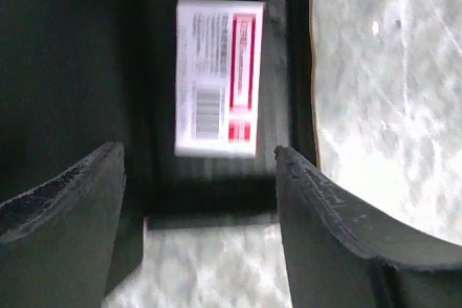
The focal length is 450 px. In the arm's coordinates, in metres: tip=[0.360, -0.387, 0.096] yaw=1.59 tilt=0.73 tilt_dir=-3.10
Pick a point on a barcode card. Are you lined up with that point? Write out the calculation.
Barcode card: at (217, 23)
Going straight down, the gripper lands at: (207, 119)
Gap right in the picture ≈ 0.004 m
Gap up in the picture ≈ 0.044 m
Picture right, in the arm's axes = (cos(yaw), sin(yaw)) = (cos(1.59), sin(1.59)) = (-0.019, 1.000)
Picture up, in the arm's axes = (-sin(yaw), cos(yaw)) = (-1.000, -0.019)
Move = gap right · picture right + gap up · picture up = 0.004 · (-0.019, 1.000) + 0.044 · (-1.000, -0.019) = (-0.044, 0.003) m
Target = tip + move = (0.360, -0.387) + (-0.044, 0.003) = (0.316, -0.384) m
Length of the move = √((-0.044)² + 0.003²) = 0.044 m
Lined up (within 0.02 m)? 0.044 ≥ 0.02, so no
